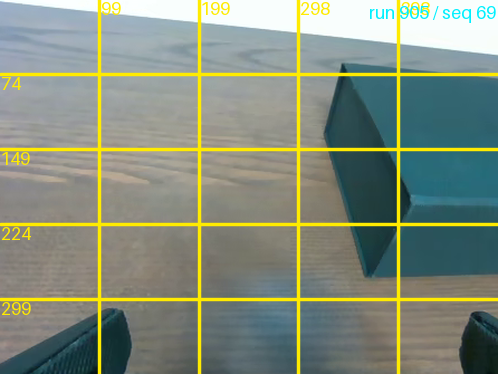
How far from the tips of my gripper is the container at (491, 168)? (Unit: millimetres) 205 mm
